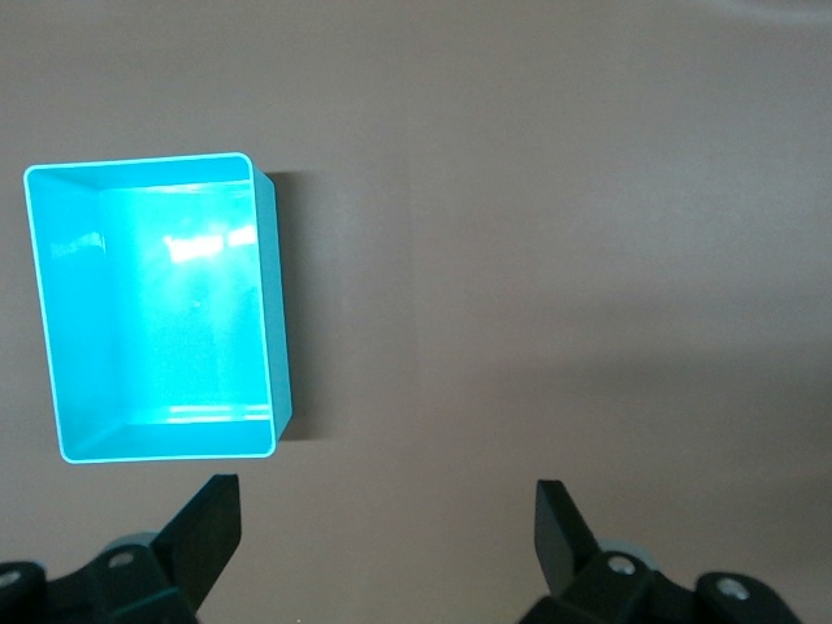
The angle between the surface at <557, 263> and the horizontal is 0 degrees.
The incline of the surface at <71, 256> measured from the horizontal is 85 degrees.
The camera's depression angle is 84 degrees.
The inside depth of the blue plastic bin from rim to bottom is 9 cm.
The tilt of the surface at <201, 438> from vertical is 6 degrees.
